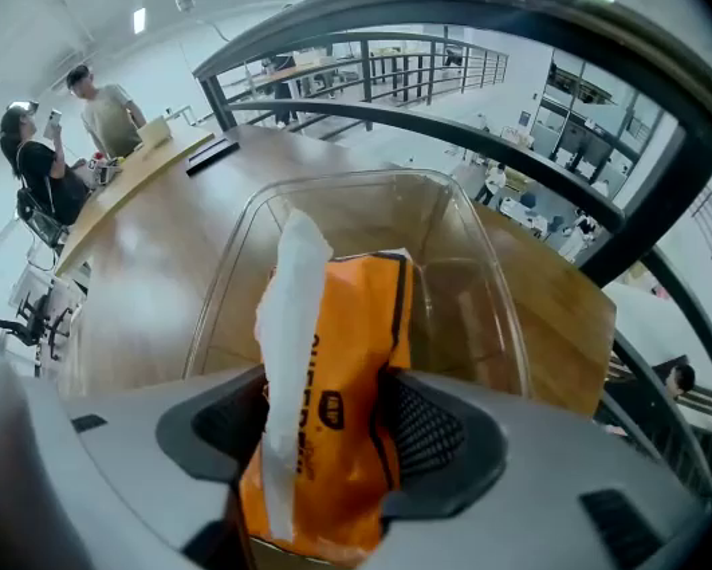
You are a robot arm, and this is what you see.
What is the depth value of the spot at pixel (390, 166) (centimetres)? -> 29.6 centimetres
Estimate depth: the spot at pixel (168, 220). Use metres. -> 0.292 metres
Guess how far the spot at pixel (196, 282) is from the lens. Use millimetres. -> 216 millimetres
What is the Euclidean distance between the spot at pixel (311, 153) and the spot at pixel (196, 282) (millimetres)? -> 307 millimetres
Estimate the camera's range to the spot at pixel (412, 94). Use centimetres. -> 244.4 centimetres
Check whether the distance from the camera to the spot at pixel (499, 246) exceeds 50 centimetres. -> no
